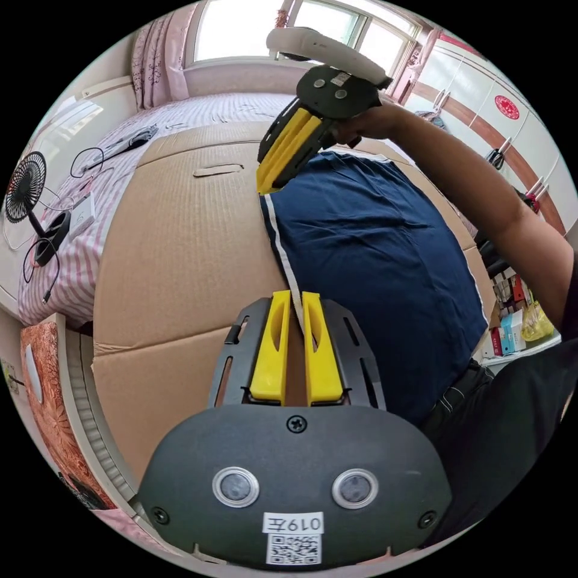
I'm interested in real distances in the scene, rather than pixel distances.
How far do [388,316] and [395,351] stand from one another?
5.7 cm

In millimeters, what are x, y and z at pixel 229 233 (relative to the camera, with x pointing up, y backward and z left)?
(97, -251, 98)

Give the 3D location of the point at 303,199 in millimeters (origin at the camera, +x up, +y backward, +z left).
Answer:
(182, -299, -24)

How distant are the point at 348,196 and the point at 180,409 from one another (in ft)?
1.577

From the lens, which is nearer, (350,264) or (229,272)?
(229,272)

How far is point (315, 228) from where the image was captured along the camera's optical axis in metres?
0.275

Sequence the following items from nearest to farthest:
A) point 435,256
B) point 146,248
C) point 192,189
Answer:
point 146,248, point 192,189, point 435,256

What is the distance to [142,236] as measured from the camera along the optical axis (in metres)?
0.221

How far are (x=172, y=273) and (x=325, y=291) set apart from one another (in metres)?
0.224

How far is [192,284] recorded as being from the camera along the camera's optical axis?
0.211 m

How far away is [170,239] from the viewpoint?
9.00 inches

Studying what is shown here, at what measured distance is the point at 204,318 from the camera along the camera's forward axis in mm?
198

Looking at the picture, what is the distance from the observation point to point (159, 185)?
0.888 feet

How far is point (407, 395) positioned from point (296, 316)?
22.3cm

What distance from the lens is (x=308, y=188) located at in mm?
316

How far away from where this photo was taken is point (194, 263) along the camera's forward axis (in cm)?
22.2

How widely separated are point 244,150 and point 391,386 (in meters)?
0.622

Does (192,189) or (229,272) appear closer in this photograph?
(229,272)

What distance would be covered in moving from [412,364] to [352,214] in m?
0.299

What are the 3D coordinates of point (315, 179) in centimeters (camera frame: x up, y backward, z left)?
(26.0, -33.5, -5.6)

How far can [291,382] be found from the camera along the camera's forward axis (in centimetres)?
18.9

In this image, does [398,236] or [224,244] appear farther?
[398,236]

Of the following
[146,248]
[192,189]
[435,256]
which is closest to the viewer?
[146,248]
